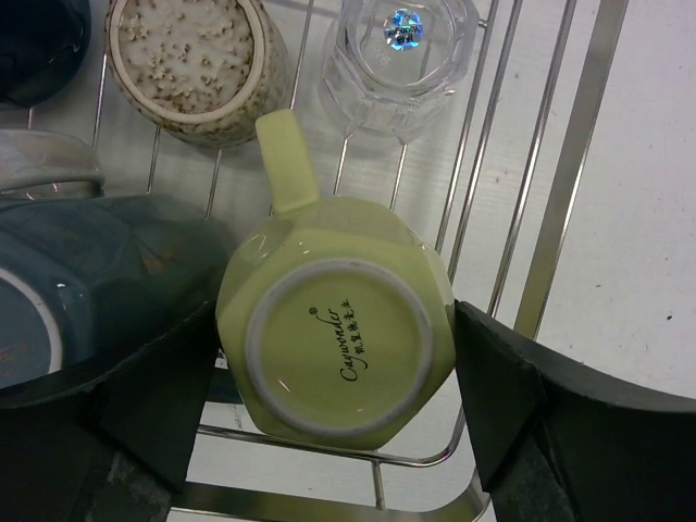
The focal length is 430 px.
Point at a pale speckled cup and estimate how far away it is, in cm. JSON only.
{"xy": [199, 65], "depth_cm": 16.3}
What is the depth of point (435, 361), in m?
0.110
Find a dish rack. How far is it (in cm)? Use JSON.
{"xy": [221, 500], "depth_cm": 14.3}
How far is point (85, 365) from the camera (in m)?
0.095
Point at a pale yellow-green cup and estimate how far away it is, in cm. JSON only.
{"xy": [337, 301], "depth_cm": 10.5}
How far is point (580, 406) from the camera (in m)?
0.063
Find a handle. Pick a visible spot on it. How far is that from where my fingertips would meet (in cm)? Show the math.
Where the fingertips would meet: at (331, 334), depth ≈ 14.8 cm
Handle: at (278, 133), depth ≈ 13.8 cm
Ahead = object depth − fingertip depth = 13.8 − 14.8 = -1.0 cm
Right of the fingertips ≈ -1.6 cm
Down from the fingertips ≈ -6.7 cm
Total distance = √(ahead² + right² + down²) = √((-1.0)² + (-1.6)² + (-6.7)²) = 7.0 cm
